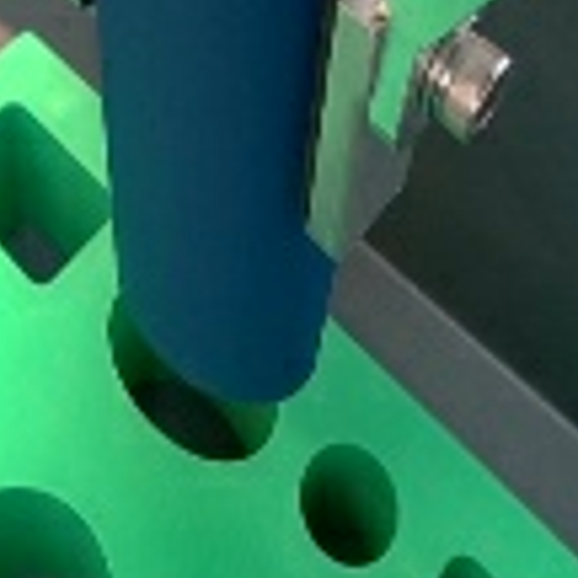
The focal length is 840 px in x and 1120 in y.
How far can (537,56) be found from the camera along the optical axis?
0.904ft

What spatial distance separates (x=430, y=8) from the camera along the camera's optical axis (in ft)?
0.375

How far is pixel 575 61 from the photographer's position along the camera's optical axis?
269 mm

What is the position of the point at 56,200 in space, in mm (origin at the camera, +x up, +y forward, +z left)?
(24, 292, 84)

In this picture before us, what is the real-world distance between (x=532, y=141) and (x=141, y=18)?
18.5 centimetres

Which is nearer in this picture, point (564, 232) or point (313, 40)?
point (313, 40)

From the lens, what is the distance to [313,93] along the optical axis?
0.138m

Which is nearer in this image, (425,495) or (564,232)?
(425,495)

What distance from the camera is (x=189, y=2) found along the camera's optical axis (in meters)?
0.126

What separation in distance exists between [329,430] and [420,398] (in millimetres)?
76

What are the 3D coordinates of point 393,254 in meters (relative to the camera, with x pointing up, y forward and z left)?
(0.010, 0.328, -0.039)

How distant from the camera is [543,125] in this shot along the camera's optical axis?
0.925 ft

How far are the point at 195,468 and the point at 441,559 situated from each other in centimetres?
6.7

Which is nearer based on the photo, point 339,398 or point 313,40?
point 313,40

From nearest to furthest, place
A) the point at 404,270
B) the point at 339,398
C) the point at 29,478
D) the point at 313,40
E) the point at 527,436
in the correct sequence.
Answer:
the point at 313,40, the point at 29,478, the point at 339,398, the point at 527,436, the point at 404,270

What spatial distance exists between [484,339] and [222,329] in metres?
0.174

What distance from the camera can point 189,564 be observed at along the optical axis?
0.216 m

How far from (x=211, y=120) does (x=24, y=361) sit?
0.120 meters

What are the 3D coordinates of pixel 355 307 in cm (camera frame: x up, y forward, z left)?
(-0.5, 31.9, -2.4)

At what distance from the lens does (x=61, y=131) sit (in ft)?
0.894

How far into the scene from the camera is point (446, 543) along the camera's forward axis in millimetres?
230

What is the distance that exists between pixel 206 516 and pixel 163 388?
7.3cm

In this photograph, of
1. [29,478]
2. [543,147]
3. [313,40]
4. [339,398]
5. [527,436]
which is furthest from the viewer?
[527,436]
